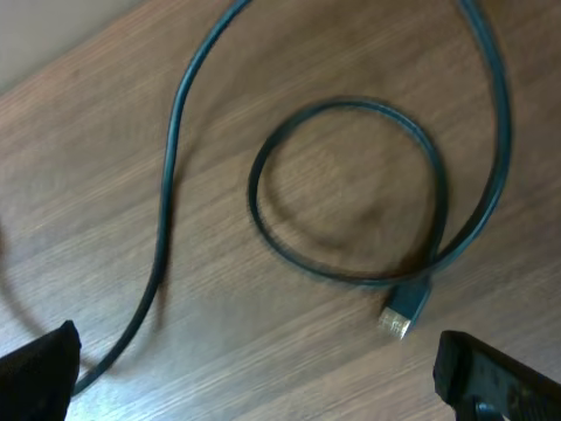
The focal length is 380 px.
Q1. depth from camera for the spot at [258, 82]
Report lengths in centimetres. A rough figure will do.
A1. 22

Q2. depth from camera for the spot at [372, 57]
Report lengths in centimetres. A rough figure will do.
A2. 21

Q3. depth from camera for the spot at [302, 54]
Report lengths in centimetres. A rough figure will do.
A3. 22

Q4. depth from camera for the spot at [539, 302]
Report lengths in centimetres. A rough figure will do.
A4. 17

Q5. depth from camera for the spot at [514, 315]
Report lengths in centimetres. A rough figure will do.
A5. 17

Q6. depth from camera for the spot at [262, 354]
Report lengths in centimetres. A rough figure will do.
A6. 18

